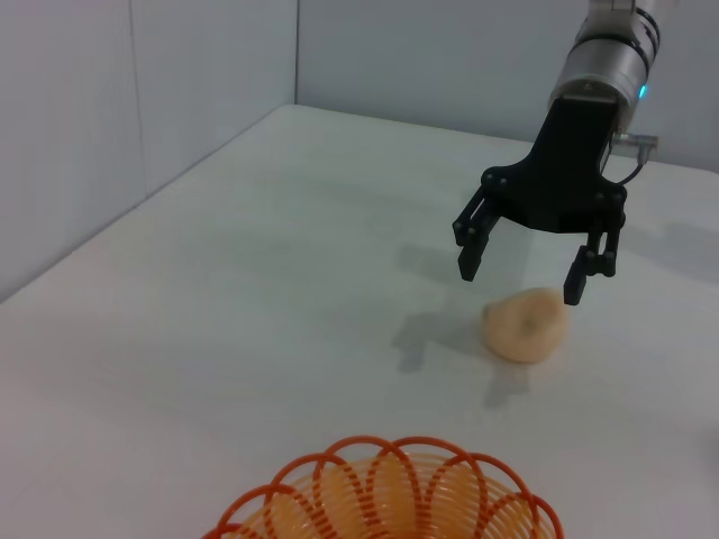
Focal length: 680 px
Would a ruler show the pastry as wider than 0.2 meters?
(A) No (B) Yes
Answer: (A) No
Tell me the distance from the viewpoint to the pastry.
(A) 1.653 meters (B) 0.753 meters (C) 0.508 meters (D) 1.116 meters
Answer: (C) 0.508 meters
